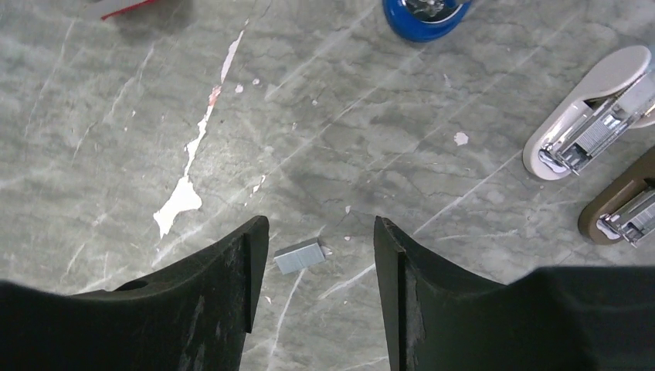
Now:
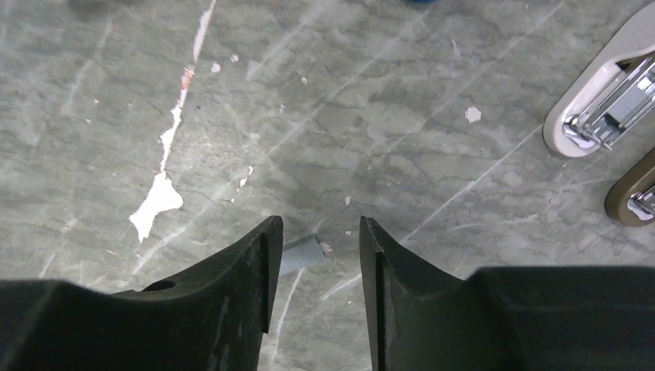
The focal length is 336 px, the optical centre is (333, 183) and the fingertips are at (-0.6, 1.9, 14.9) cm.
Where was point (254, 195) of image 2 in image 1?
[265, 201]
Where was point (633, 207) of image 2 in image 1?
[602, 227]
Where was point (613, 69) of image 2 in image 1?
[582, 105]
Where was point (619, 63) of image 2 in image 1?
[586, 101]
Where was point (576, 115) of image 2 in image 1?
[550, 143]
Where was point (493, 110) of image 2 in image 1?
[478, 136]
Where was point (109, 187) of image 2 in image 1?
[138, 187]
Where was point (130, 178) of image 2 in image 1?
[157, 180]
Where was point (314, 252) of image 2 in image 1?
[316, 254]
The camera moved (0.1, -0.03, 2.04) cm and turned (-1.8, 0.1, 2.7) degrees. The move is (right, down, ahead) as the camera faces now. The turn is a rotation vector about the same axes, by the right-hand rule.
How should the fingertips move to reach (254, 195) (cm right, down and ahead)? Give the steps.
Match in image 1: (265, 201)
Lens distortion: small
Without the rotation = (265, 201) rotated by (1.8, -0.1, -2.7) degrees = (265, 194)
Shift in x = 265 - 254 = 11 px
Pixels from centre = 265 - 333 = -68 px
Depth = (focal length * move right - pixels from centre * move ahead) / shift = (336 * 0.1 - (-68) * 2.04) / 11 = (33.6 - (-138.72)) / 11 = 172.32 / 11 = 15.7 cm
Right of the camera = (x - centre x) * depth / focal length = (254 - 333) * 15.7 / 336 = -3.7 cm
Down from the camera = (y - centre y) * depth / focal length = (195 - 183) * 15.7 / 336 = 0.6 cm
From the fingertips = (right, down, depth) - fingertips = (-3.7, 0.6, 15.7) - (-0.6, 1.9, 14.9) = (-3.1, -1.3, 0.8) cm
Between the fingers? maybe
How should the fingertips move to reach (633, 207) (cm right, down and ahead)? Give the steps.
Match in image 1: (602, 227)
Lens distortion: small
Without the rotation = (602, 227) rotated by (1.8, -0.1, -2.7) degrees = (602, 204)
Shift in x = 602 - 633 = -31 px
Pixels from centre = 602 - 333 = 269 px
Depth = (focal length * move right - pixels from centre * move ahead) / shift = (336 * 0.1 - 269 * 2.04) / (-31) = (33.6 - 548.76) / (-31) = -515.16 / (-31) = 16.6 cm
Right of the camera: about 15.0 cm
Down from the camera: about 1.2 cm
From the fingertips = (right, down, depth) - fingertips = (15.0, 1.2, 16.6) - (-0.6, 1.9, 14.9) = (15.6, -0.7, 1.7) cm
Between the fingers? no
